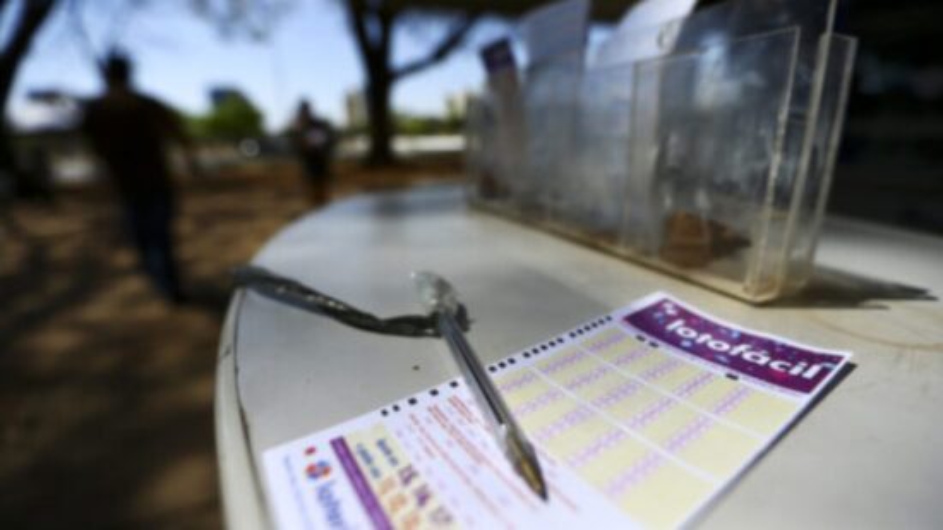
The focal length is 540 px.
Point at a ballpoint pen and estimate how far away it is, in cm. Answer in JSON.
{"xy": [480, 381], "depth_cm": 20.5}
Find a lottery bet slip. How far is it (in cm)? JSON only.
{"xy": [582, 422], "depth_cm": 19.3}
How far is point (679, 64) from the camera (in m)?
0.296
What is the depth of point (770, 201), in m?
0.267
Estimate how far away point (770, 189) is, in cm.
26.6
